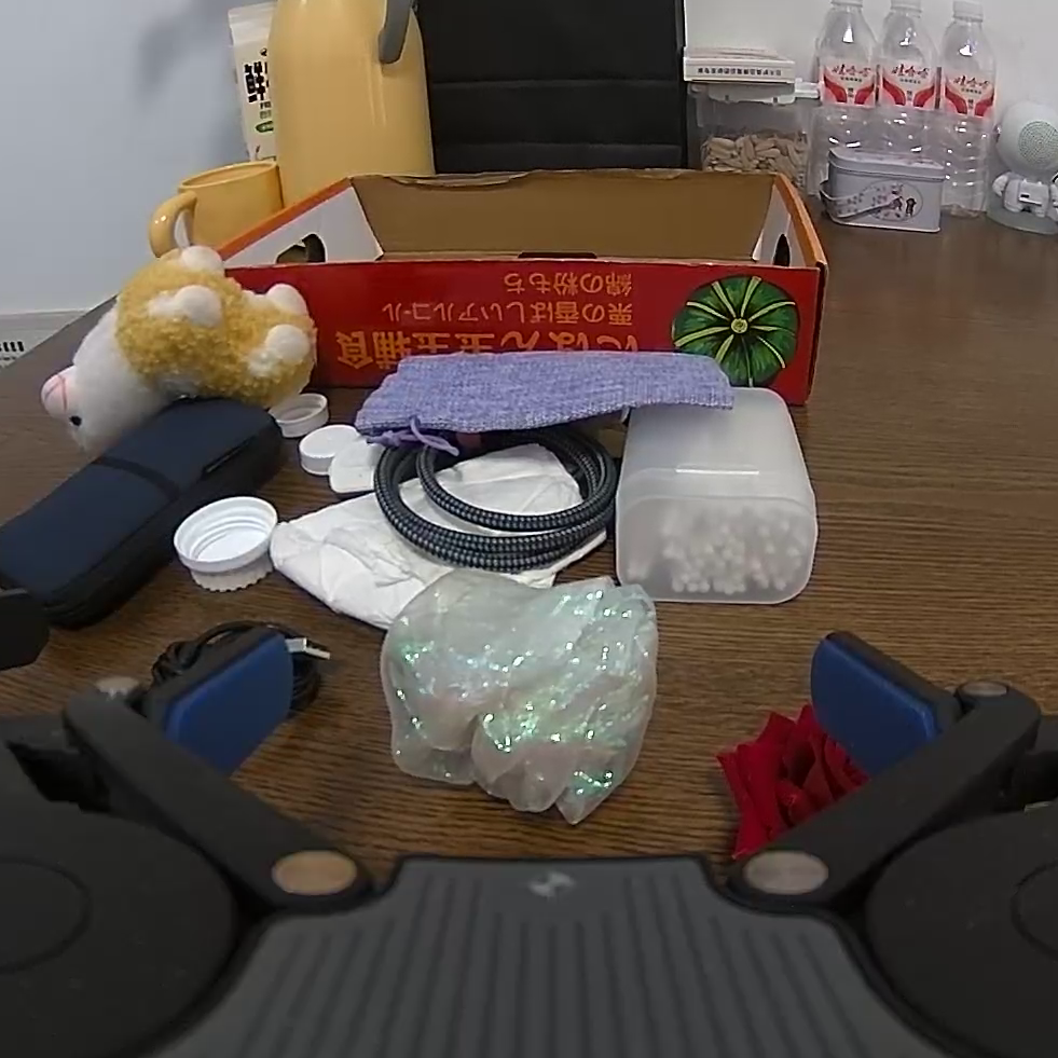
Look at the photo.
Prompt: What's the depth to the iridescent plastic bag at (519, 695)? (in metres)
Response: 0.176 metres.

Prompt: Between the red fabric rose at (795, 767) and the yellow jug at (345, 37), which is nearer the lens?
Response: The red fabric rose.

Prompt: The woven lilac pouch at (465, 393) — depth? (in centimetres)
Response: 31.8 centimetres.

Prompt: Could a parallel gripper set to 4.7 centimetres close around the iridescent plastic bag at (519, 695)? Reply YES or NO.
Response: NO.

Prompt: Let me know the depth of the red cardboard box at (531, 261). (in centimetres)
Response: 36.0 centimetres.

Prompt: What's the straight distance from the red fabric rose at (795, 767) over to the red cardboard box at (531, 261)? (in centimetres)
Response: 25.5 centimetres.

